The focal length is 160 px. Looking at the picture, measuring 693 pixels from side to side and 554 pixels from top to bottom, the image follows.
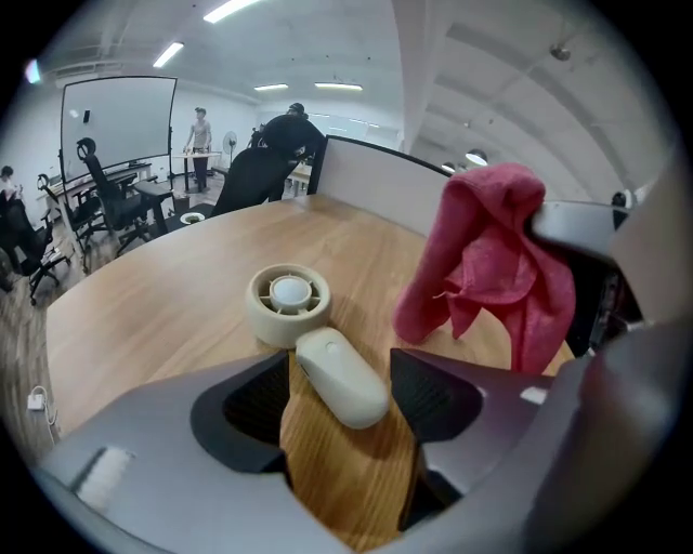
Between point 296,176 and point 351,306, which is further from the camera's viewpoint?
point 296,176

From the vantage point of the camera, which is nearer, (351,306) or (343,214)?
(351,306)

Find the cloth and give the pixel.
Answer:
(488, 260)

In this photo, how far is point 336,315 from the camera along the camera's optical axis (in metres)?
0.182

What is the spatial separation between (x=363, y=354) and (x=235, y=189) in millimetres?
666

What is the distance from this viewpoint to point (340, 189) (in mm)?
634

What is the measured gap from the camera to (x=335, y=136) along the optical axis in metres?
0.531

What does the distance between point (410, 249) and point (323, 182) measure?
1.578ft

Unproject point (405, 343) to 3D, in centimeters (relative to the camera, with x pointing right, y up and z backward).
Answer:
(7.1, -7.9, -17.5)

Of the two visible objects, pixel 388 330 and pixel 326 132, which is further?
pixel 326 132

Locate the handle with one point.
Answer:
(341,377)

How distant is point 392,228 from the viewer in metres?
0.525

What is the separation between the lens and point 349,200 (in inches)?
25.28

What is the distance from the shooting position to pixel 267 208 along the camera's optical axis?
378mm

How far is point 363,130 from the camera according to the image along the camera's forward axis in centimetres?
390.8

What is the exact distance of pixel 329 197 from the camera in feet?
2.110

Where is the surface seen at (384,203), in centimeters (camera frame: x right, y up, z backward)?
(15.9, 28.2, -60.1)

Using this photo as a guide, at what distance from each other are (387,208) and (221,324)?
2.088 ft

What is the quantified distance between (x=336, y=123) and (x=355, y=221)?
5.773m
